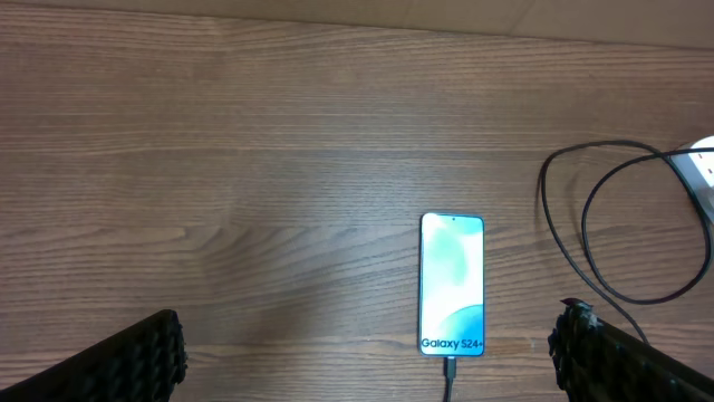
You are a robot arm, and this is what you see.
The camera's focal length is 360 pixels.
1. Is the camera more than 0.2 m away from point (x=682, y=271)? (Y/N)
Y
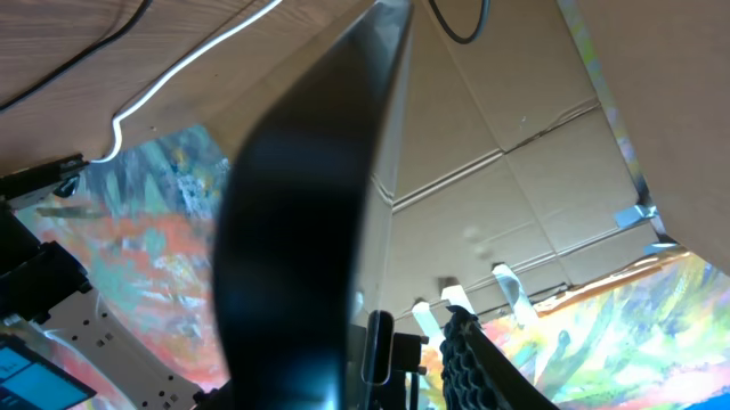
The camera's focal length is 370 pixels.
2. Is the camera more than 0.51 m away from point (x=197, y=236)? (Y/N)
Y
